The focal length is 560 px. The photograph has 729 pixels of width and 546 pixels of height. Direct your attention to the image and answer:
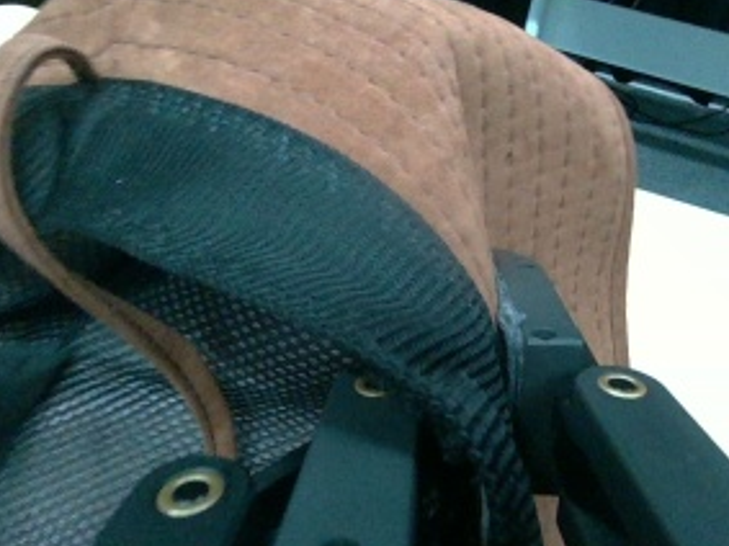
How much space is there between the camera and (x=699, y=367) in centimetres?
31.5

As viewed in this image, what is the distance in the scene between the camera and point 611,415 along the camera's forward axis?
0.211 ft

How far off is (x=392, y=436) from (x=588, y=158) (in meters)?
0.114

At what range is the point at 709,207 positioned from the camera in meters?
1.433

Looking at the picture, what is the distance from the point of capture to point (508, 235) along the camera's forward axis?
14.6 centimetres

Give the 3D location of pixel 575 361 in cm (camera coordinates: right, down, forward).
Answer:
(3.0, 1.3, 7.8)

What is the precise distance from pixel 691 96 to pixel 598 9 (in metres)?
0.601

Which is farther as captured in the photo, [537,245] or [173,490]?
[537,245]

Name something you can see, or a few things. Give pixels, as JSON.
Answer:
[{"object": "brown brim", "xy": [382, 81]}, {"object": "black inner band", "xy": [292, 235]}]

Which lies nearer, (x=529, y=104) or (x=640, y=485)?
(x=640, y=485)

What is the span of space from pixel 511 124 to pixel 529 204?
0.021m

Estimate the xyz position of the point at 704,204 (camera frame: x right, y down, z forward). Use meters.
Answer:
(0.921, -0.185, 1.439)

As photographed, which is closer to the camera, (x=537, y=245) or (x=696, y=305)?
(x=537, y=245)

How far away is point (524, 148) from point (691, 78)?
1606 mm

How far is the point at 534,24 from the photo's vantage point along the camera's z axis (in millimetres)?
1485

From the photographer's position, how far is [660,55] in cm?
142.7

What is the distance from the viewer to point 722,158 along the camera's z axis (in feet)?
5.319

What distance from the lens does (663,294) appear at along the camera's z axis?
35.6 cm
